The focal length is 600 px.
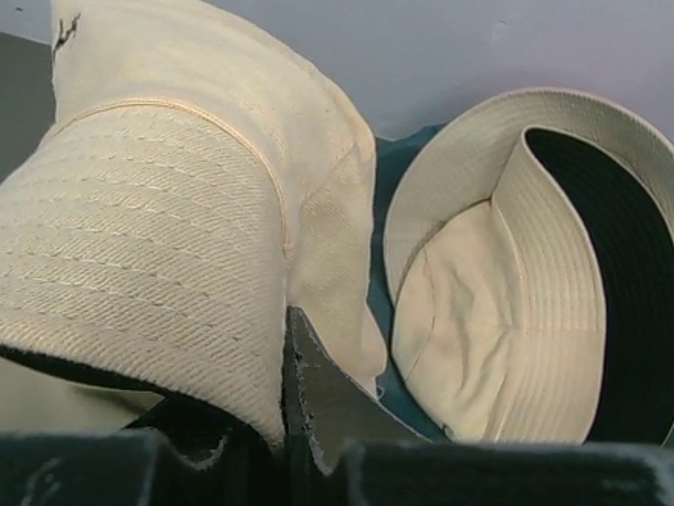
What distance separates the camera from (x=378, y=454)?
0.034 m

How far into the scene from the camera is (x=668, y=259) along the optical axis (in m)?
0.461

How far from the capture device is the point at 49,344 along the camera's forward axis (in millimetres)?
69

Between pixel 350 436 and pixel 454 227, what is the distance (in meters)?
0.487

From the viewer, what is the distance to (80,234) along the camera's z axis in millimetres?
82

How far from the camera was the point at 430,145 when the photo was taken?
0.520 metres

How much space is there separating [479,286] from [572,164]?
0.124 metres

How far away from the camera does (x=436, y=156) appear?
0.524m

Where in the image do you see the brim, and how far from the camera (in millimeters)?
[152, 216], 88 millimeters

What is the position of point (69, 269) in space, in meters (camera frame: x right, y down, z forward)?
(-0.036, 0.002, 0.078)

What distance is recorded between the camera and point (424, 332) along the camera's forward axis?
0.527m

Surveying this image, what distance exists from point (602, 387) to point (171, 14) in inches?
17.21

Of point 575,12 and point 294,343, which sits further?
point 575,12

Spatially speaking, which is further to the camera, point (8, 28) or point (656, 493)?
point (8, 28)

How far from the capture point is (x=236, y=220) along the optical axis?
98mm

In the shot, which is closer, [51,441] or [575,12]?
[51,441]

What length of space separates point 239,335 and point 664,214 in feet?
1.540

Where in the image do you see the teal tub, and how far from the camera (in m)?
[402, 176], 0.543 m

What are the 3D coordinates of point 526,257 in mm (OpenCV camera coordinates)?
(154, 4, 503)
